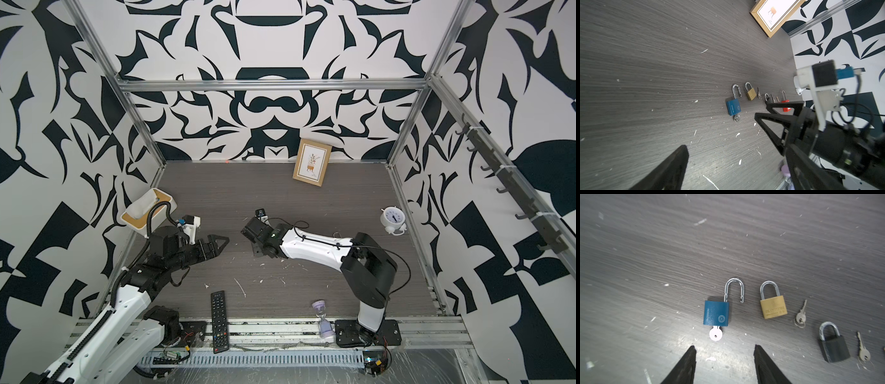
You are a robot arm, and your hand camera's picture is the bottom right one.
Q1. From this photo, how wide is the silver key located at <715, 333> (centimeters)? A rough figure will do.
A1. 2 cm

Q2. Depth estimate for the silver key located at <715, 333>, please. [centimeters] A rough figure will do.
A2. 16 cm

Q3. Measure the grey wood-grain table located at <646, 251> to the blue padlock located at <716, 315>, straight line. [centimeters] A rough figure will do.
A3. 16 cm

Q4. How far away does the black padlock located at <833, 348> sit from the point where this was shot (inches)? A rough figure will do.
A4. 6 in

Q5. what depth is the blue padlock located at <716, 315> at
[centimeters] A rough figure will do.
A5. 16 cm

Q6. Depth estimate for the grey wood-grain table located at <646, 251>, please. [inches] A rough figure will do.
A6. 7 in

